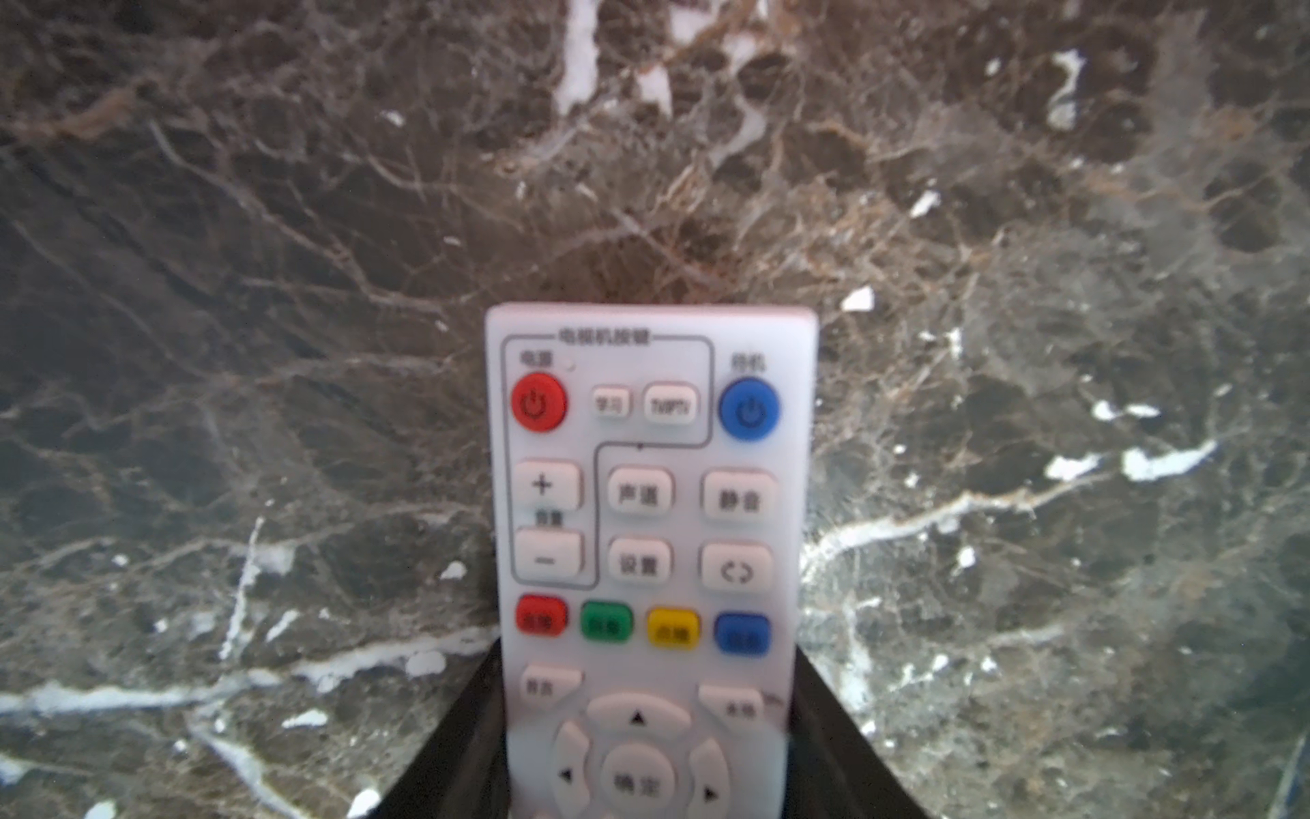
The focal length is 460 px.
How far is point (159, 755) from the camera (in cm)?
9.6
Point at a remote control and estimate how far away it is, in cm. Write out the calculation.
Position in the image: (652, 407)
Edge pixels: (497, 561), (798, 561)
Apparent size = 798 - 497 = 301 px
Real size ≈ 4.7 cm
Distance = focal length · real size / apparent size = 460 · 4.7 / 301 = 7.2 cm
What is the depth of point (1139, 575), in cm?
10.5
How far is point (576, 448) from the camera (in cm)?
7.0
